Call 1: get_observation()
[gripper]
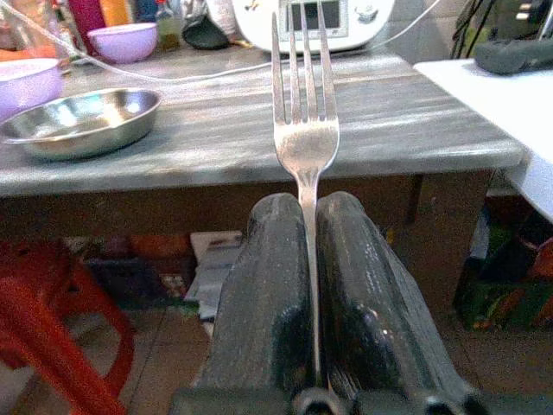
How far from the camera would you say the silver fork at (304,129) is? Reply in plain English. Looks like 12.2 centimetres.
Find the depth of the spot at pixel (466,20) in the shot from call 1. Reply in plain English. Estimated at 76.2 centimetres.
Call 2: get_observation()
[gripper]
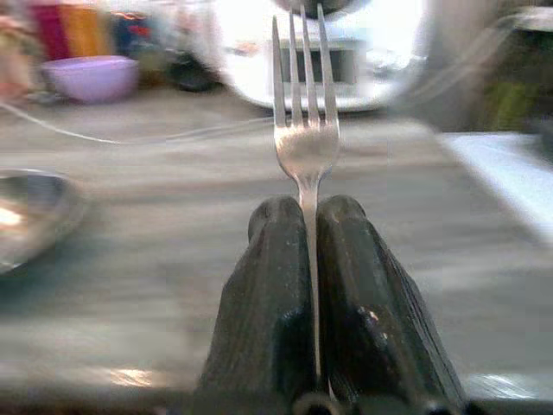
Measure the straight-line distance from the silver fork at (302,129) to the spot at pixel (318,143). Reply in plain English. Around 0.8 centimetres, point to point.
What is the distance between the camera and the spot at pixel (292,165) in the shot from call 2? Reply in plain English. That's 11.6 centimetres.
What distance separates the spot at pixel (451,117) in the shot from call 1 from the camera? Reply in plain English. 34.3 centimetres or so.
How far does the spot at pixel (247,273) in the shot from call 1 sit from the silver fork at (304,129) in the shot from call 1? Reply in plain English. roughly 6.9 centimetres
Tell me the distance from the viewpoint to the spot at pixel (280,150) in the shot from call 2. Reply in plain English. The depth is 11.9 centimetres.
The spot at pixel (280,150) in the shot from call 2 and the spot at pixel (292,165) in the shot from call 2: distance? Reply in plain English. About 0.7 centimetres apart.
